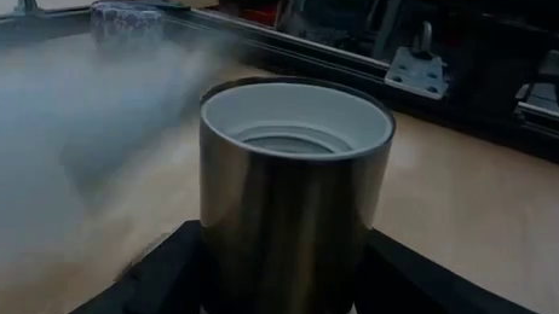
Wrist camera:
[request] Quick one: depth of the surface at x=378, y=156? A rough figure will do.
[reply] Roughly 0.07 m.
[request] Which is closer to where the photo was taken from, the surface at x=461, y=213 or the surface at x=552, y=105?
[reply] The surface at x=461, y=213.
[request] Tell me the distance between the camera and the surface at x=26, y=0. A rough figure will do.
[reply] Roughly 0.34 m.
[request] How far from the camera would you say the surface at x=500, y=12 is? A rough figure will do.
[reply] Roughly 0.31 m.
